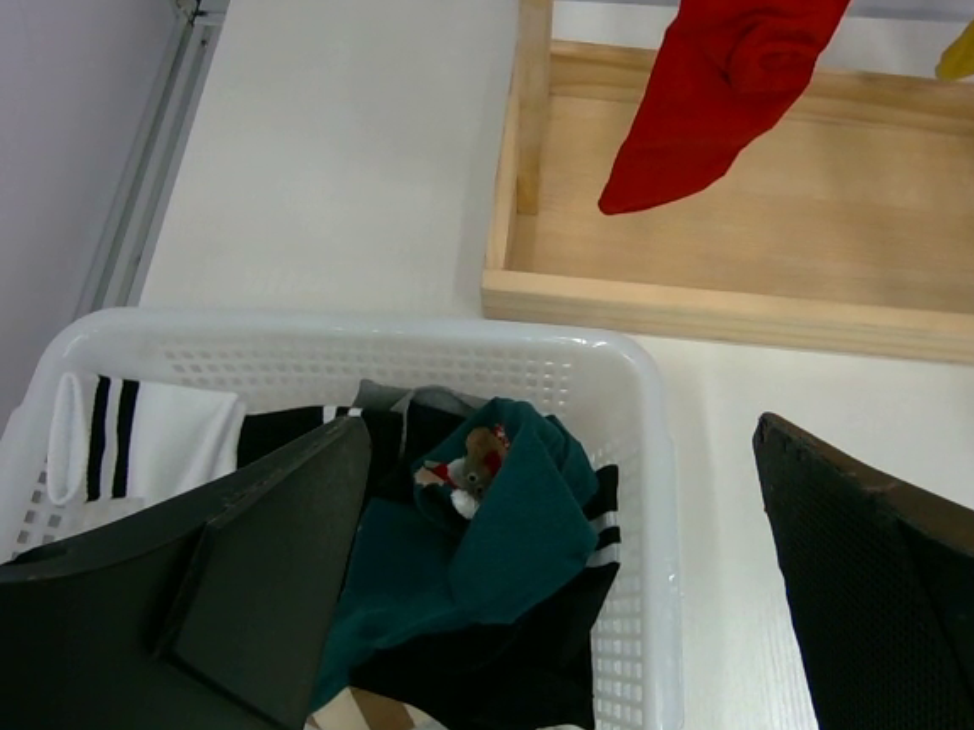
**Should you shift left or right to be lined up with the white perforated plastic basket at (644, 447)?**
Right.

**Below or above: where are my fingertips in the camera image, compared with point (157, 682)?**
Above.

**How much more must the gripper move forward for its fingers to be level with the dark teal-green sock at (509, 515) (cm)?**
6.7 centimetres.

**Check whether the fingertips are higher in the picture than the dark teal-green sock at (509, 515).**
Yes.

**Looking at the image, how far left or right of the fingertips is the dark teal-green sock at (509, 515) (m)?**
Left: 0.023 metres.

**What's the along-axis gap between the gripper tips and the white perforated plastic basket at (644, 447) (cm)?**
10.7 centimetres.

